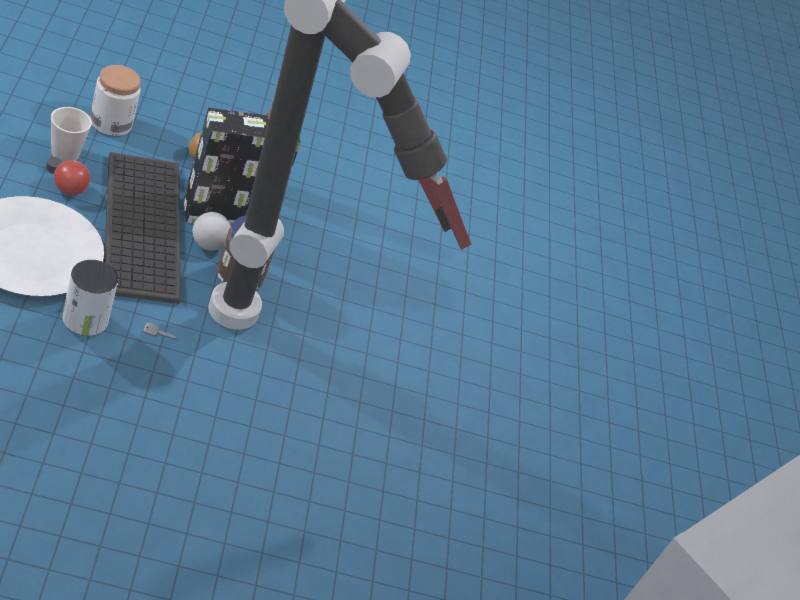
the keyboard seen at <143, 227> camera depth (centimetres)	233
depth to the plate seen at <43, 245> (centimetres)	224
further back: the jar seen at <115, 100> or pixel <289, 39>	jar seen at <115, 100>
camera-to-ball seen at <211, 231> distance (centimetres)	231
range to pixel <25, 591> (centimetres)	179
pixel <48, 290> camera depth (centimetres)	215
